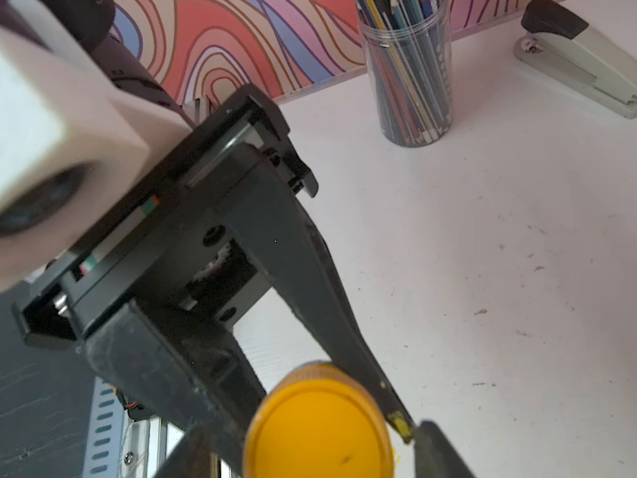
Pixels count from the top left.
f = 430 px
Between the grey stapler located at (562, 47) and the yellow lid located at (320, 467), the one lying at greater depth is the grey stapler.
The span of the pencil cup located at (409, 52) from edge to edge is 7 centimeters.
